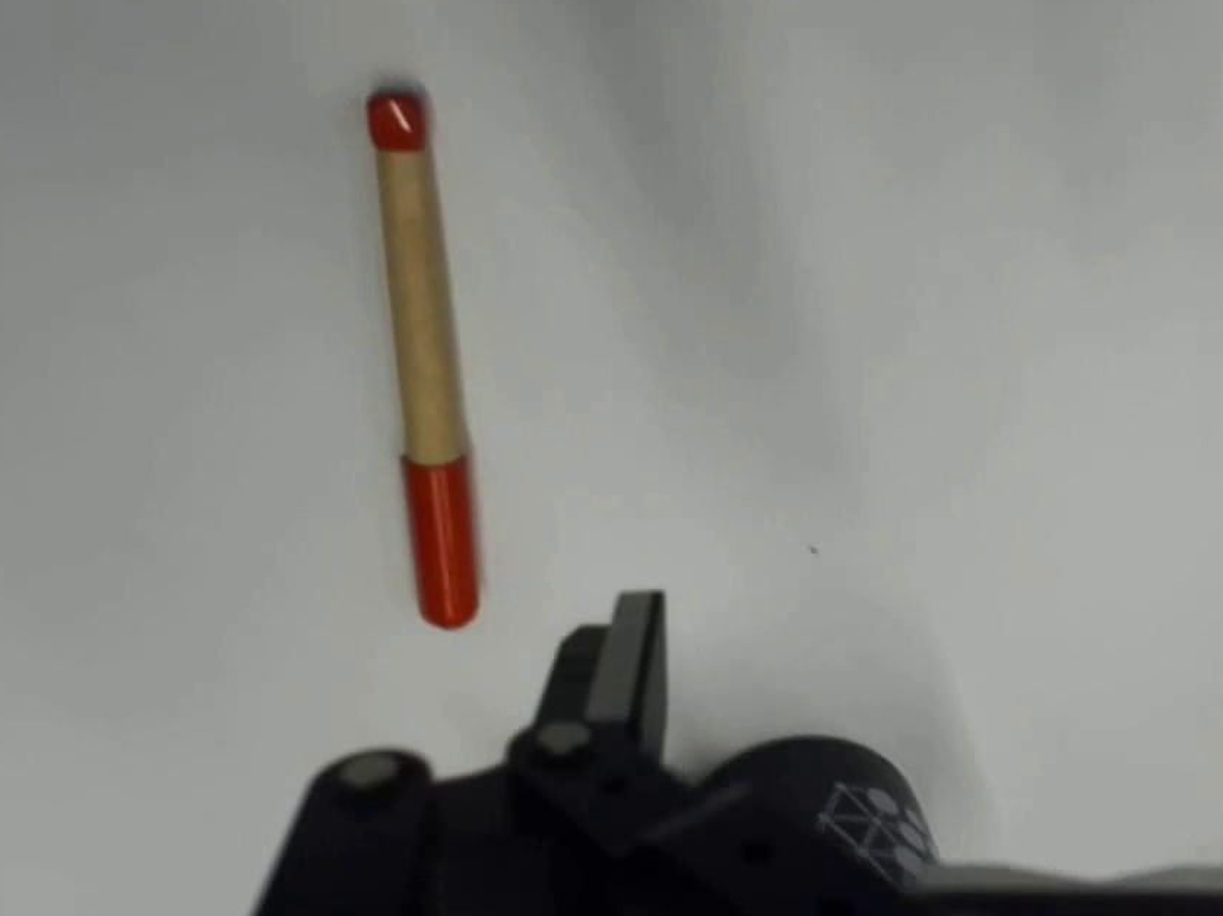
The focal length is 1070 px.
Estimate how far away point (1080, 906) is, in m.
0.096
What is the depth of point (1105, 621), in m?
0.331
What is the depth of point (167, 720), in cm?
29.9
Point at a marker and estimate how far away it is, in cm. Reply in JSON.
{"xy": [437, 482], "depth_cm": 26.7}
